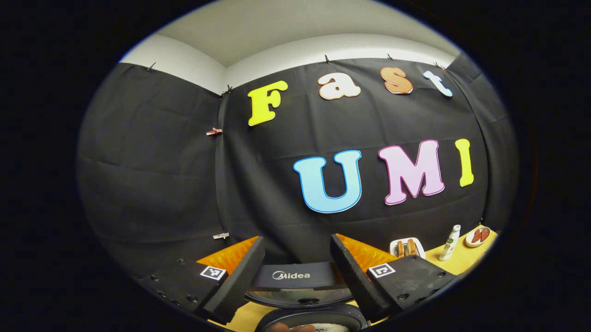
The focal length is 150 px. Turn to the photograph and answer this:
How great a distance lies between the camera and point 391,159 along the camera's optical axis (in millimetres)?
589

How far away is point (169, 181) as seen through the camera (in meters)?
0.533

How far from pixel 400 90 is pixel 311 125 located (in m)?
0.598

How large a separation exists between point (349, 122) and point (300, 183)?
1.392ft

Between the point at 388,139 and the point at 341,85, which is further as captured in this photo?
the point at 341,85

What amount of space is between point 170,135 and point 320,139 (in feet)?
2.671

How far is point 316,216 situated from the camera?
0.657 meters

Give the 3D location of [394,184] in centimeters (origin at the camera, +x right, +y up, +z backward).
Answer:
(46.7, -9.0, -57.2)

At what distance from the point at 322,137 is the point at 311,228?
508mm

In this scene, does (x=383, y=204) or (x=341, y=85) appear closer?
(x=383, y=204)

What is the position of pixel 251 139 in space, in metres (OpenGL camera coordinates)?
(-0.257, 0.195, -0.836)

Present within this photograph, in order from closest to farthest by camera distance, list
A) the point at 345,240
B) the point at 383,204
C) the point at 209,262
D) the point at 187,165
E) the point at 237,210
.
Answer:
the point at 209,262
the point at 345,240
the point at 383,204
the point at 187,165
the point at 237,210

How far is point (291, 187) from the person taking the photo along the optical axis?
0.708m

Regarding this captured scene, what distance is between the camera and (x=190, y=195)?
632 millimetres

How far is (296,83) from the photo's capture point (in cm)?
80.0

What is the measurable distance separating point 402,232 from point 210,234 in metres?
1.022

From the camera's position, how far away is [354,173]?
64.0 centimetres

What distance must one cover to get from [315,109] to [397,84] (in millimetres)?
559

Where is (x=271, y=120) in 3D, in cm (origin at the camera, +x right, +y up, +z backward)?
(-13.4, 30.8, -79.9)

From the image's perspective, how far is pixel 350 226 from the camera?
0.609 m

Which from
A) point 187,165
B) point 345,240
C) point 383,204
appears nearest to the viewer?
point 345,240

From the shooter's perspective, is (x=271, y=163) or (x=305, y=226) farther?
(x=271, y=163)

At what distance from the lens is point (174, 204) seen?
0.524 meters
